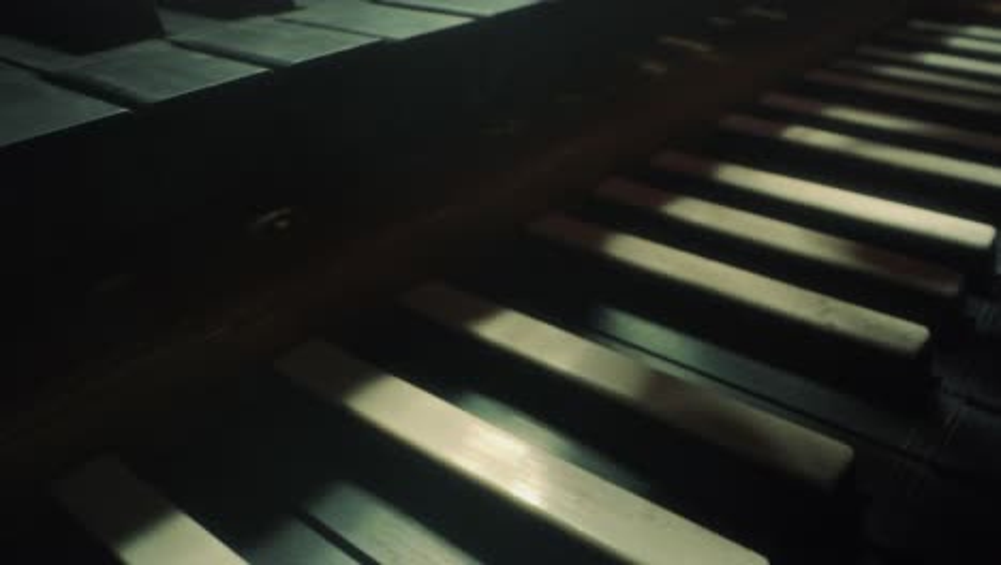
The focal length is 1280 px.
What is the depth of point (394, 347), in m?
0.215
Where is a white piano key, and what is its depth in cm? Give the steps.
Pixel: (642, 388)
Endpoints: (407, 294), (848, 469)
Apparent span = √((848 − 407)² + (469 − 294)²) = 474 px
Actual span ≈ 7.2 cm
Depth = focal length × actual span / apparent span = 1280 × 7.2 / 474 = 19.4 cm
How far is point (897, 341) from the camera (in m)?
0.201
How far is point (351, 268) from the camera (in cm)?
21.5
